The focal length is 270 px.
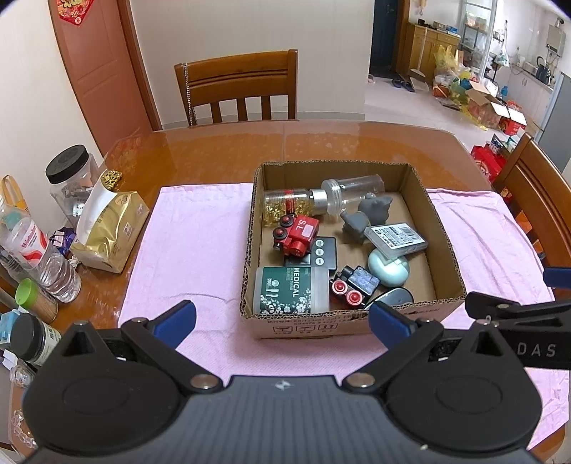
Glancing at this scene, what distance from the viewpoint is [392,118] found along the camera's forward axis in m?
2.14

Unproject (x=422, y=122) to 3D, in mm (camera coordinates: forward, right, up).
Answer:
(2127, 1348, 1123)

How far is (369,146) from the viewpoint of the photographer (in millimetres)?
541

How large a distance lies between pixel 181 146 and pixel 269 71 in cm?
39.2

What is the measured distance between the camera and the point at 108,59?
1.20 meters

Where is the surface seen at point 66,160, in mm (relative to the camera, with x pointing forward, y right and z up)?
(339, -382, 140)

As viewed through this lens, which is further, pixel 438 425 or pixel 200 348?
pixel 200 348

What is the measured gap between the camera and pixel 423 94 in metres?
2.62

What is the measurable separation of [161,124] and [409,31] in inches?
130.36

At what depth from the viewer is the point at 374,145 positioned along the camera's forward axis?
0.55 metres

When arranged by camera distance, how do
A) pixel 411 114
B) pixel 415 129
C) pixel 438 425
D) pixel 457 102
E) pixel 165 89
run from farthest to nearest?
pixel 457 102 > pixel 411 114 > pixel 165 89 > pixel 415 129 > pixel 438 425

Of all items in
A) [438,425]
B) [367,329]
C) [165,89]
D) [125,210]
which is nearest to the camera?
[438,425]

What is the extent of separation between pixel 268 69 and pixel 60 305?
2.697 ft

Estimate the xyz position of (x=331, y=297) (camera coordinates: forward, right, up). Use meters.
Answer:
(0.305, 0.058, -0.068)

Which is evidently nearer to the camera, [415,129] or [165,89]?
[415,129]

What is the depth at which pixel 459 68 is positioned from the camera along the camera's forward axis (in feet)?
7.93

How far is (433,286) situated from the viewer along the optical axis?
1.047 feet

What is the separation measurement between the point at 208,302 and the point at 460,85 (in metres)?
3.60

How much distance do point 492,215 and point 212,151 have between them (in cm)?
60.5

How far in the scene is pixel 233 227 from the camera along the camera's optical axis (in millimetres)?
411

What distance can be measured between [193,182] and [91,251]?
0.23 meters

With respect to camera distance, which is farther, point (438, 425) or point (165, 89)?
point (165, 89)

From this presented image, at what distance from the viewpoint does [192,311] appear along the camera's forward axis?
13.3 centimetres
